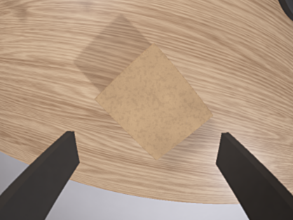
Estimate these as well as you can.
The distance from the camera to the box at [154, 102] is 182 mm.
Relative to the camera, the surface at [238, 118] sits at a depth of 232 mm.
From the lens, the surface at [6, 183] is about 1133 mm away.
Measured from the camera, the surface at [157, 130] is 191 mm away.
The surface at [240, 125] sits 236 mm from the camera.
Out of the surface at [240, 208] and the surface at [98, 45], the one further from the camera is the surface at [240, 208].
